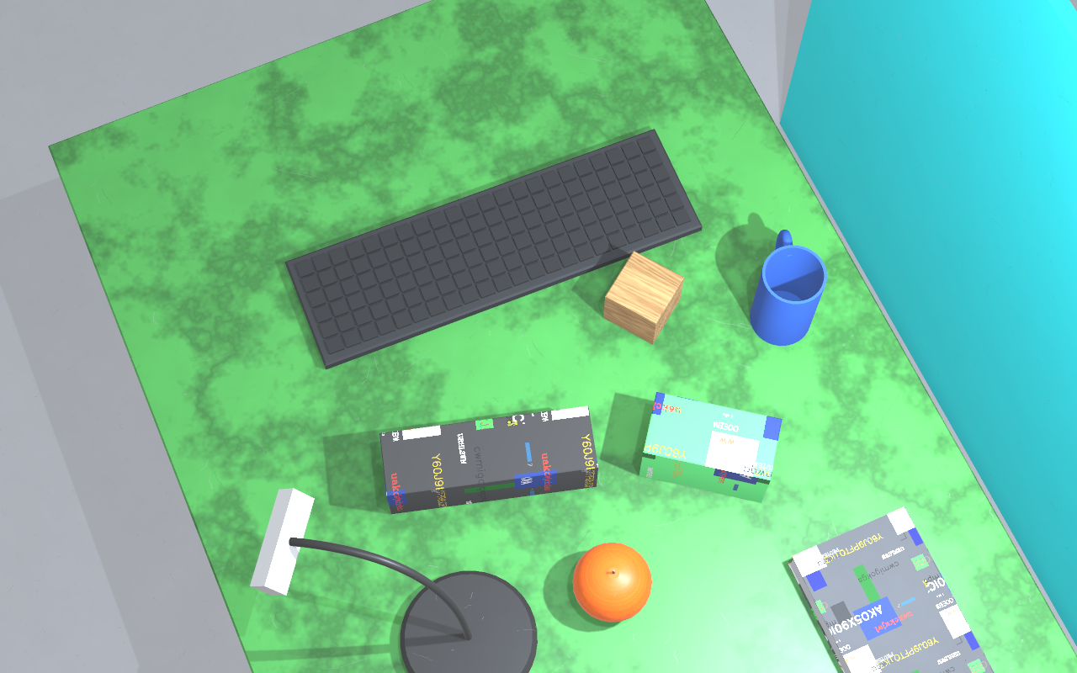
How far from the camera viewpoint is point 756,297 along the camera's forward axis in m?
1.819

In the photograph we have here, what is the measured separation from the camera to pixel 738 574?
176.7cm

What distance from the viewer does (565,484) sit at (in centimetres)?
177.7

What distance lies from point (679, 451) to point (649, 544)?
11.1 centimetres

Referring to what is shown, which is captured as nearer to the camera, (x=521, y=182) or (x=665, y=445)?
(x=665, y=445)

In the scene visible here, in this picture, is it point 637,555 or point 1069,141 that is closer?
point 637,555

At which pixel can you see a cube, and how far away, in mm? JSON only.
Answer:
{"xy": [643, 297], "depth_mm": 1816}

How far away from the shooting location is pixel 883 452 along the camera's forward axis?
1816 mm

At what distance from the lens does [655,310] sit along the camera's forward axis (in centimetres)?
181.0

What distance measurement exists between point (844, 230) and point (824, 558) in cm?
104.4

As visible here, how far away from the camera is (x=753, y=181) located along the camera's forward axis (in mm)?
1934

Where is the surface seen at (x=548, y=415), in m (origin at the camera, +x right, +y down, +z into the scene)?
(0.010, 0.079, 1.762)

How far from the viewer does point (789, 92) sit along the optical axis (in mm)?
2682

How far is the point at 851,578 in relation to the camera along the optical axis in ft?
5.690

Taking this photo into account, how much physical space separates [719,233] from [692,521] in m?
0.328

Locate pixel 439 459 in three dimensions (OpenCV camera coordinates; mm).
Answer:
(-99, 123, 1744)

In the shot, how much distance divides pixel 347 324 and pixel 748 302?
0.430m
